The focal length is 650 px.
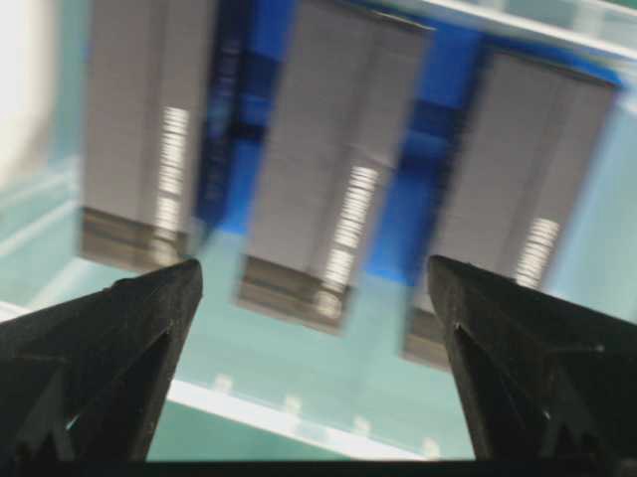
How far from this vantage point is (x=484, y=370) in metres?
0.128

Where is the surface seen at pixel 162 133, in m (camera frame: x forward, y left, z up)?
(0.280, 0.066, 0.049)

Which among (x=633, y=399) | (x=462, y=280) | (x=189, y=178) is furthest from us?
(x=189, y=178)

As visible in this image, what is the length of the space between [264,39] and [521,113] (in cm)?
15.3

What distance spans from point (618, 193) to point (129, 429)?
280 mm

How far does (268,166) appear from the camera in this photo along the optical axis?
0.279 metres

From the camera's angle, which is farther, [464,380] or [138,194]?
[138,194]

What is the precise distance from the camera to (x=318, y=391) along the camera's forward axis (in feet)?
0.973

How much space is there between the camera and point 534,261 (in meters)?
0.276

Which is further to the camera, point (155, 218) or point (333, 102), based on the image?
point (155, 218)

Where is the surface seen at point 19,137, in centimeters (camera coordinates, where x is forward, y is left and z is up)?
(30.4, 13.9, 5.2)

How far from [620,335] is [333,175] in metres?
0.188

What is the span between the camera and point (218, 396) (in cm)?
27.8

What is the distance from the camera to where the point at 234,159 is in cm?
37.1

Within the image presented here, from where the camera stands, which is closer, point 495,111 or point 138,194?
point 495,111

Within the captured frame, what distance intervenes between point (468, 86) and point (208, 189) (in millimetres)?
135

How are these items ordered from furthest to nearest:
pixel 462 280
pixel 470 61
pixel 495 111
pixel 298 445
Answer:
pixel 298 445 > pixel 470 61 > pixel 495 111 > pixel 462 280

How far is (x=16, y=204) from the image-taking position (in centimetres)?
31.8

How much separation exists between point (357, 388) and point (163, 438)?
0.798 ft

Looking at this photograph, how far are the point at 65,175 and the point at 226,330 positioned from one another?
0.130 metres

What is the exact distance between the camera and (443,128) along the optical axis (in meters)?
0.352

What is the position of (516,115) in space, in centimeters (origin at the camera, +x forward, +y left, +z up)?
(25.7, -8.0, 5.2)

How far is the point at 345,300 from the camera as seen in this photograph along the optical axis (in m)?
0.296
